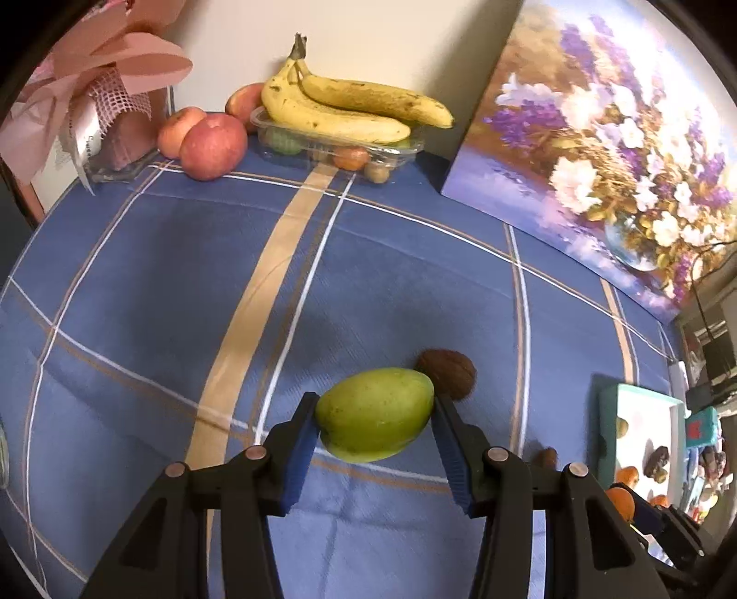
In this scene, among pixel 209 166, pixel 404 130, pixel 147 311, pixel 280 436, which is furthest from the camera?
pixel 404 130

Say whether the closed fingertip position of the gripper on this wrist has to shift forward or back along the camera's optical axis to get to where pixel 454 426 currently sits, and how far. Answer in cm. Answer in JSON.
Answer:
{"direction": "back", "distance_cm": 4.3}

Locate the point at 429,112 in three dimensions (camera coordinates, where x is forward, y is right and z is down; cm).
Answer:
(22.7, 5.9, -21.8)

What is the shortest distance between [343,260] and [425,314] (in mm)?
80

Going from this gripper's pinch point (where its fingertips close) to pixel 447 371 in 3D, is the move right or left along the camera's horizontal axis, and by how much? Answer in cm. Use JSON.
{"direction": "right", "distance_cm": 5.1}

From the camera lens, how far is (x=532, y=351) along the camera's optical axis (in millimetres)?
235

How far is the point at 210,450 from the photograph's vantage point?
0.147 metres

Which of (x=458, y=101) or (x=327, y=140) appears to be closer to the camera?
(x=327, y=140)

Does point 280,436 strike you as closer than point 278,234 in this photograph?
Yes

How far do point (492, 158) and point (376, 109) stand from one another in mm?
137

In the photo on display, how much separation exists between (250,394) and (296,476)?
0.363 ft

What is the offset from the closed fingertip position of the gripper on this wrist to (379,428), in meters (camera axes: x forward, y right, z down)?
(-0.035, 0.003, 0.002)

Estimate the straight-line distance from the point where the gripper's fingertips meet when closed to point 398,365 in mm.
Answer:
74

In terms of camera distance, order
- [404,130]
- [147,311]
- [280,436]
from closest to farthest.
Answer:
[280,436] → [147,311] → [404,130]

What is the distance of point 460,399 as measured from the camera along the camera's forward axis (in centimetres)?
18.7

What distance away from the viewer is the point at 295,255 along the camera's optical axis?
0.220 meters

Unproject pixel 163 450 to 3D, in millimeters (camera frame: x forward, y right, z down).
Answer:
(137, -139, 84)

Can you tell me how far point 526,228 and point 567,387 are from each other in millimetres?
204

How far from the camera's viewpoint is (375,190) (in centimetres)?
27.7

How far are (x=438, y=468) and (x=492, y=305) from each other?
0.151 m

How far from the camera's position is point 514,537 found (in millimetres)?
42

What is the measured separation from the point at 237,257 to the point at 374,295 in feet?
0.381

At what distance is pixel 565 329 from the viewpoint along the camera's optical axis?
0.259 meters

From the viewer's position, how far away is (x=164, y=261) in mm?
191

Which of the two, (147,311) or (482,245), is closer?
(147,311)

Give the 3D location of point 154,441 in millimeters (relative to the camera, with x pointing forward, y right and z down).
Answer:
(137, -147, 80)

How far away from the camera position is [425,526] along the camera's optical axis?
6.17 inches
